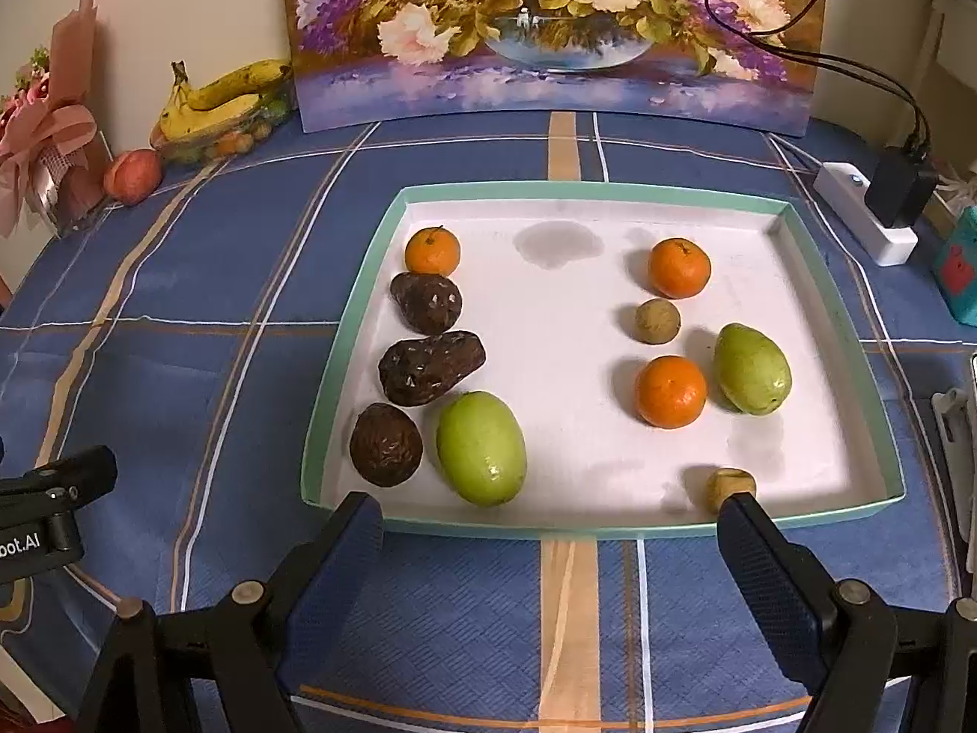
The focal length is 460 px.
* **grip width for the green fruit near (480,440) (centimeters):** 3.7
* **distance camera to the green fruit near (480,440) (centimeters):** 18.6
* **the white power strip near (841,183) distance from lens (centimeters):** 33.0
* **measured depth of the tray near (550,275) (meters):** 0.285
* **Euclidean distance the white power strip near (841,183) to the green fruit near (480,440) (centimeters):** 38.5
